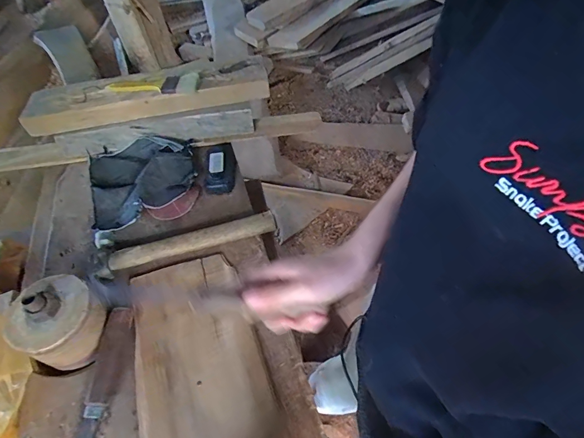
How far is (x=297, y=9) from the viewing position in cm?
213.6

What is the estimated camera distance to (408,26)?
1.841 m

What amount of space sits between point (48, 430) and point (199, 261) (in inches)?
10.52

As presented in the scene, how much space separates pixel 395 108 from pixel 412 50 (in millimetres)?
272

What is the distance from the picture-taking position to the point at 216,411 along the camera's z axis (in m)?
0.440

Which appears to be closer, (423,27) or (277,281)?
(277,281)

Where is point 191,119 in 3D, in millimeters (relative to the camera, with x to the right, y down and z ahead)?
(-191, -189, 695)

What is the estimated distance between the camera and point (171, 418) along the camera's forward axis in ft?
1.439

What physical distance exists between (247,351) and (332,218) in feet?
3.524

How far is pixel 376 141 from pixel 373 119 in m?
0.143

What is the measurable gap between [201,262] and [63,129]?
0.387 metres

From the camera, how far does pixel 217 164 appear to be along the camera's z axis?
646 millimetres

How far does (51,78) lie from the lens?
1920mm

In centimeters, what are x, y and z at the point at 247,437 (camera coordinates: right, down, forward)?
(-5.1, 24.9, 41.8)

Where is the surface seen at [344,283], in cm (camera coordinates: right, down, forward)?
(4.8, 6.0, 33.9)

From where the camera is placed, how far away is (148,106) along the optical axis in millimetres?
680

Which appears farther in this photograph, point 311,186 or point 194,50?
point 194,50

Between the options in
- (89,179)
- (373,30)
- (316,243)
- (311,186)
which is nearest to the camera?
(89,179)

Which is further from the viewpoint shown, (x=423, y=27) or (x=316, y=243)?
(x=423, y=27)

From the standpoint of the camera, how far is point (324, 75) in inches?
78.90

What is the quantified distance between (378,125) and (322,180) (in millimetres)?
410

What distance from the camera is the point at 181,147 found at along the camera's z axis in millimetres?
677

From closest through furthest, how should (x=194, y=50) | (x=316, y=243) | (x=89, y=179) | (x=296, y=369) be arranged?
(x=296, y=369) < (x=89, y=179) < (x=316, y=243) < (x=194, y=50)
